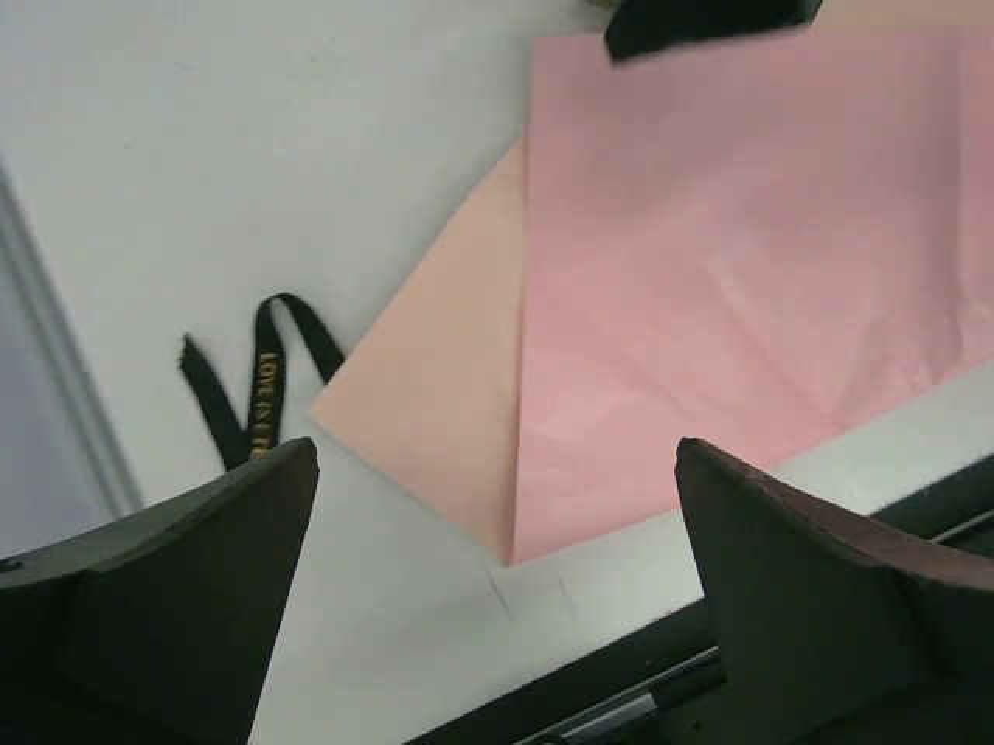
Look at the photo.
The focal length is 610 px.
Quick check: fingertips to the black ribbon @ [239, 446], along the approach axis, how far in cm?
Answer: 15.5
How far apart sideways are the gripper tips and the black ribbon @ [239, 446], and in what direction in cm? Use signs: + is left.
Answer: 18.3
